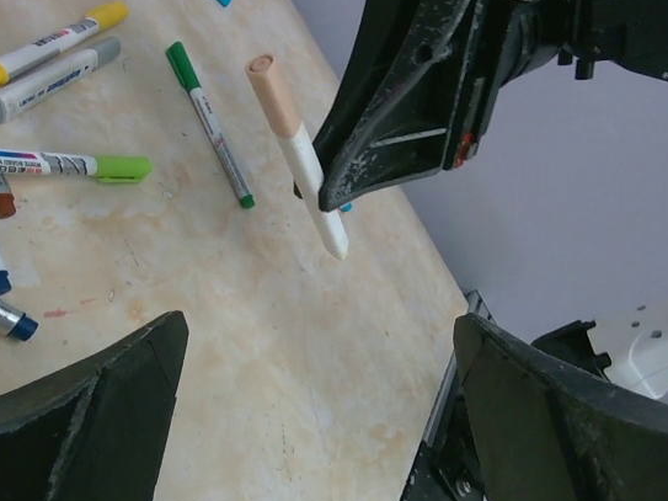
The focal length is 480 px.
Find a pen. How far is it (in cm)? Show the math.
Position in the image: (178, 58)
Edges: (172, 45), (248, 208)
Apparent size = √((248 − 172)² + (208 − 45)²) = 180 px
Real size ≈ 14.0 cm
Depth = focal length × real size ÷ apparent size = 480 × 14.0 ÷ 180 = 37.3 cm
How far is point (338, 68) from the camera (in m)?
0.73
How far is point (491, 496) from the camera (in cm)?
11.5
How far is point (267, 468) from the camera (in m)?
0.26
